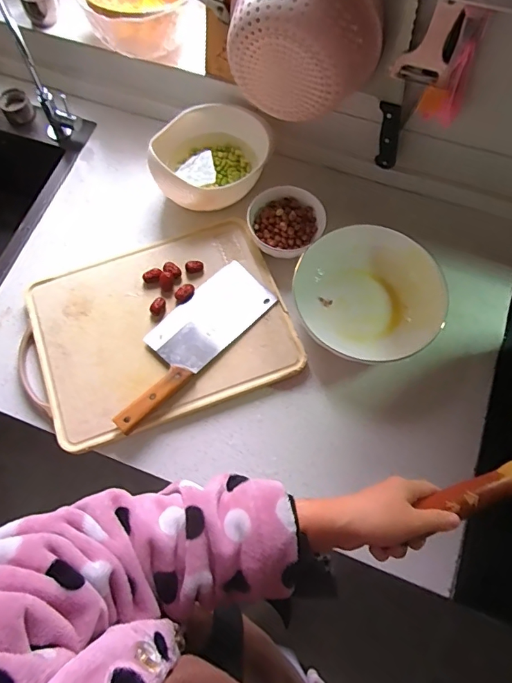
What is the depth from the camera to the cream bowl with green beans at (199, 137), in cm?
73.1
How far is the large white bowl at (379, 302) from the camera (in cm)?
66.3
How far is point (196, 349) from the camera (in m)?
0.645
